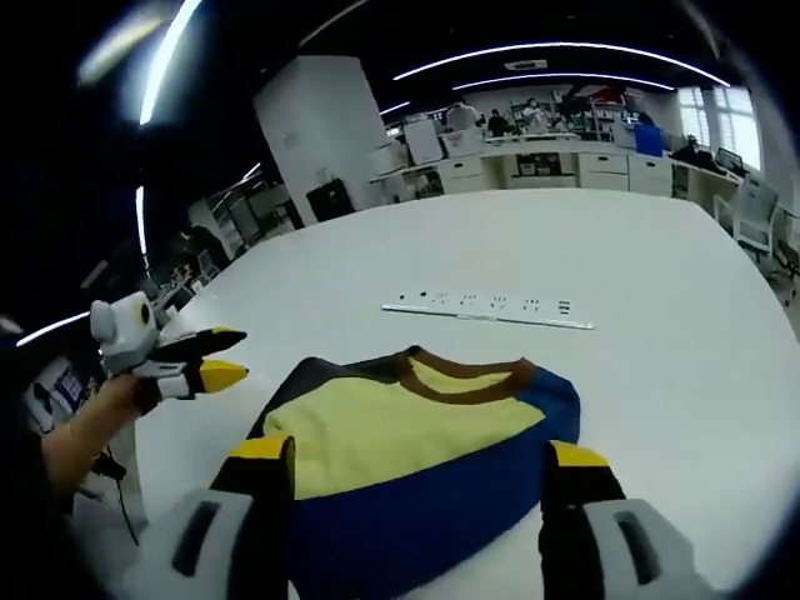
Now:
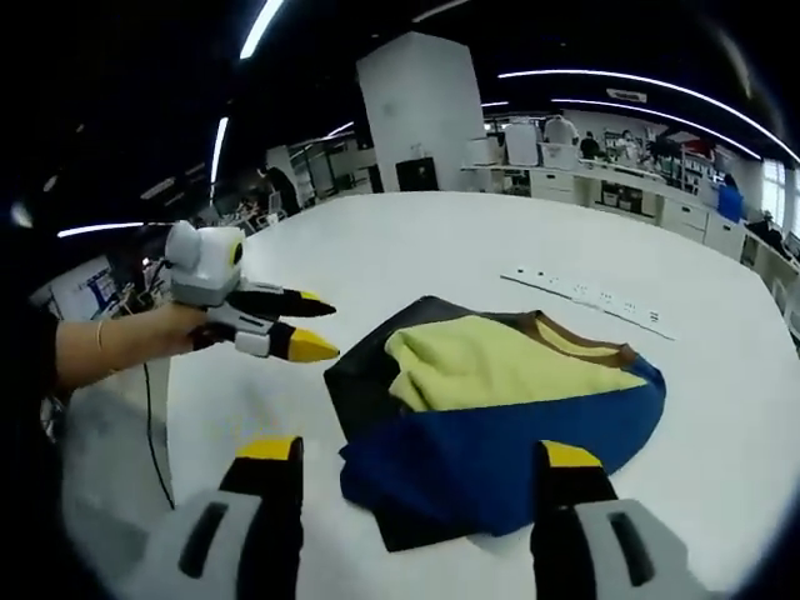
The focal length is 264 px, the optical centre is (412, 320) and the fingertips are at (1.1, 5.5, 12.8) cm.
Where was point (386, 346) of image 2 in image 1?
[264, 430]
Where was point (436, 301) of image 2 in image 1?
[312, 364]
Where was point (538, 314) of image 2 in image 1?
[413, 350]
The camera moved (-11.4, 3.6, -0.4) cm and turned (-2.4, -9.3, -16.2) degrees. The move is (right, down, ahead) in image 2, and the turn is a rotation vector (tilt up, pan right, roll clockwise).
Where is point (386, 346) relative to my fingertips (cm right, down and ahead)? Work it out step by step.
Match in image 1: (264, 430)
Lens distortion: too large to triangulate
Depth by eye ≈ 25.9 cm
Right of the camera ≈ -2.6 cm
Down from the camera ≈ 2.7 cm
From the fingertips = (right, down, depth) - fingertips = (-2.6, 2.7, 25.9) - (1.1, 5.5, 12.8) = (-3.7, -2.8, 13.1) cm
Between the fingers? no
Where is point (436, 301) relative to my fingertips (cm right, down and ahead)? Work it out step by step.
Match in image 1: (312, 364)
Lens distortion: small
Without the rotation = (312, 364) rotated by (2.4, 9.3, 16.2) degrees = (352, 329)
Shift in x = 352 - 436 = -84 px
Pixels from centre = 352 - 412 = -60 px
Depth = (focal length · move right - pixels from centre · move ahead) / shift = (264 · (-11.4) - (-60) · (-0.4)) / (-84) = (-3009.6 - 24) / (-84) = -3033.6 / (-84) = 36.1 cm
Right of the camera = (x - centre x) · depth / focal length = (436 - 412) · 36.1 / 264 = 3.3 cm
Down from the camera = (y - centre y) · depth / focal length = (301 - 320) · 36.1 / 264 = -2.6 cm
From the fingertips = (right, down, depth) - fingertips = (3.3, -2.6, 36.1) - (1.1, 5.5, 12.8) = (2.2, -8.1, 23.3) cm
Between the fingers? no
